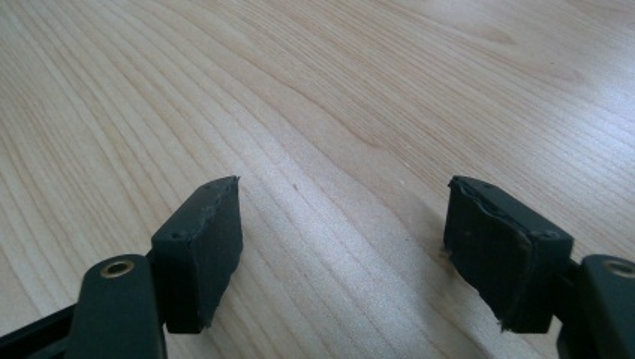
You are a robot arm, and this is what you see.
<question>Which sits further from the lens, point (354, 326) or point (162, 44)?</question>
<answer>point (162, 44)</answer>
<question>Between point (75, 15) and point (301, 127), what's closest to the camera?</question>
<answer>point (301, 127)</answer>
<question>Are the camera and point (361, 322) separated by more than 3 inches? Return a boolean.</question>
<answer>true</answer>
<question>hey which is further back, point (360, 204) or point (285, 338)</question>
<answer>point (360, 204)</answer>
